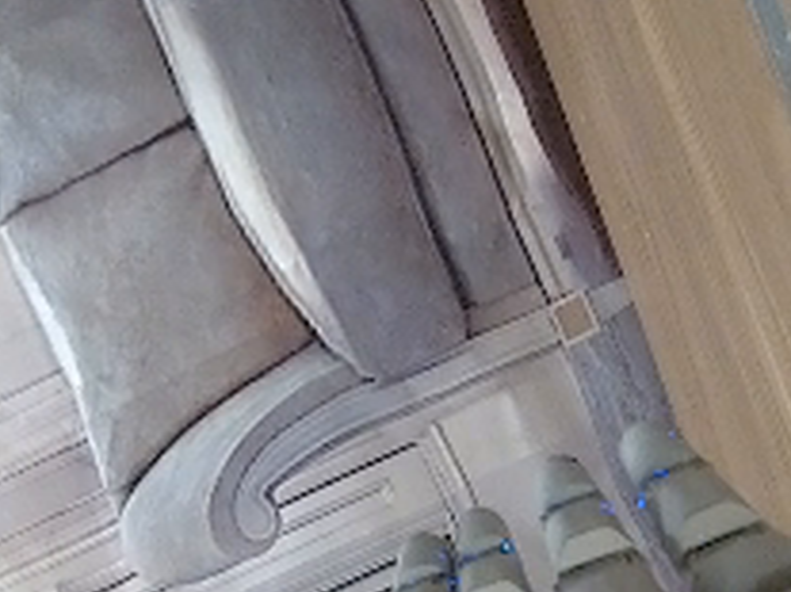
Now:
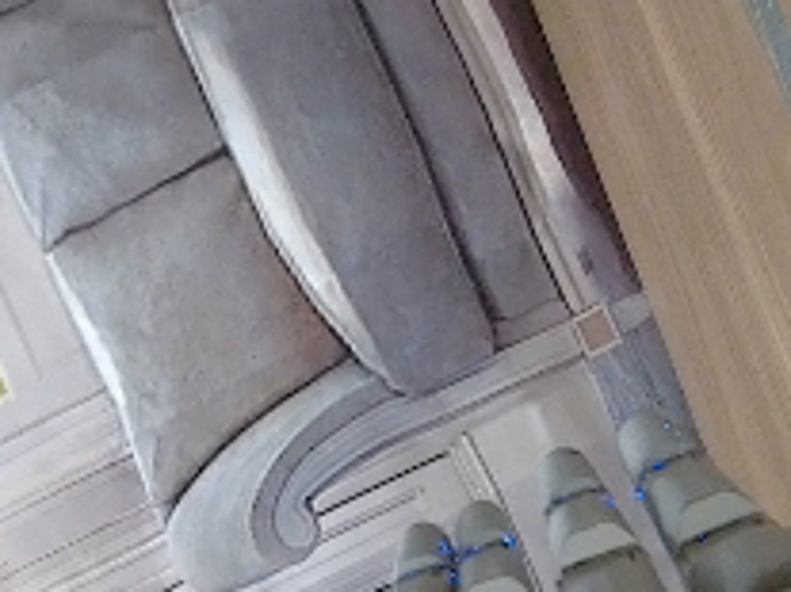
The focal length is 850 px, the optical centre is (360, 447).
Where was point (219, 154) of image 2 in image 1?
[182, 126]
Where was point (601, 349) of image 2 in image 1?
[579, 338]
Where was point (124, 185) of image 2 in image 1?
[82, 156]
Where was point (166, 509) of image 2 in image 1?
[120, 498]
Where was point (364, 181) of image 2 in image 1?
[334, 157]
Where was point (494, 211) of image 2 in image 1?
[470, 192]
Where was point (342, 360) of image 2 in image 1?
[307, 345]
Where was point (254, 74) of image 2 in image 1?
[220, 41]
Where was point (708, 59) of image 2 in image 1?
[686, 18]
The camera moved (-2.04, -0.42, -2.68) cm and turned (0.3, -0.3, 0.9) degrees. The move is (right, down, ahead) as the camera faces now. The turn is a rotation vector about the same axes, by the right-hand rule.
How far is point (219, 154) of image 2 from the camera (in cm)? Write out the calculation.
Same point in image 1: (182, 126)
Lens distortion: small, but non-square pixels can throw off triangulation
Depth ≈ 60.4 cm
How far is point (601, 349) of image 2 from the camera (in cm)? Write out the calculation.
Same point in image 1: (579, 338)
Lens distortion: small, but non-square pixels can throw off triangulation
Depth ≈ 57.5 cm
